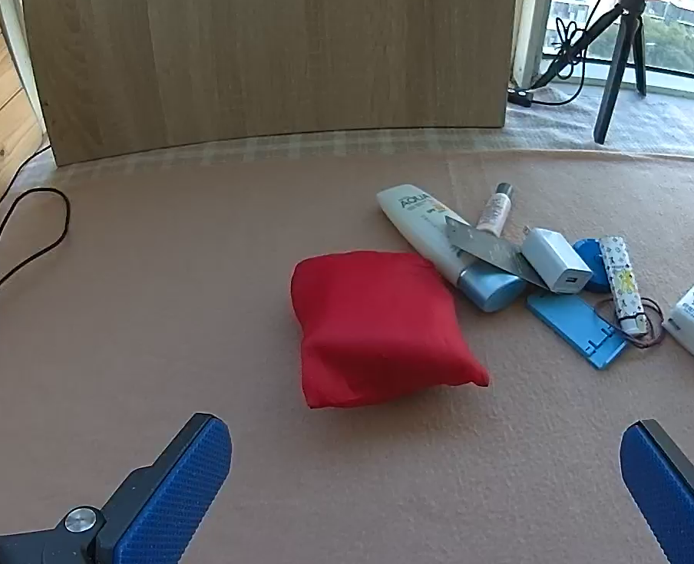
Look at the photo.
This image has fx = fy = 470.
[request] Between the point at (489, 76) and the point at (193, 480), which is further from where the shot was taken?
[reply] the point at (489, 76)
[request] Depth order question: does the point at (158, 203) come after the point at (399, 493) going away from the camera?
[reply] yes
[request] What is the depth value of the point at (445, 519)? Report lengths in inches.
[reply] roughly 9.4in
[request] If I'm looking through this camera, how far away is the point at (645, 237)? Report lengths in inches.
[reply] roughly 14.4in
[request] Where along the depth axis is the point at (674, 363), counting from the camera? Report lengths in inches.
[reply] roughly 11.0in
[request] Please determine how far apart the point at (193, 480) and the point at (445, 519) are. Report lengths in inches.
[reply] roughly 7.5in
